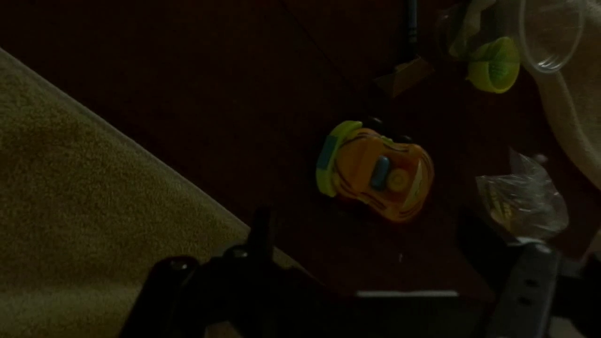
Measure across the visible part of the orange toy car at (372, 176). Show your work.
Real span ≈ 6.1 cm
Edge pixels: (362, 203), (388, 137)
Apparent span = √((388 - 362)² + (203 - 137)²) = 71 px
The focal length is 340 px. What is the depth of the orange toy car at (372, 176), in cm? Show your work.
Depth = focal length · real span / apparent span = 340 · 6.1 / 71 = 29.2 cm
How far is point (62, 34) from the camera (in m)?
0.225
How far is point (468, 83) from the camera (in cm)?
41.4
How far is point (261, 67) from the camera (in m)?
0.292
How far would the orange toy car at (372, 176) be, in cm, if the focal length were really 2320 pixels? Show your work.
Depth = focal length · real span / apparent span = 2320 · 6.1 / 71 = 199.3 cm
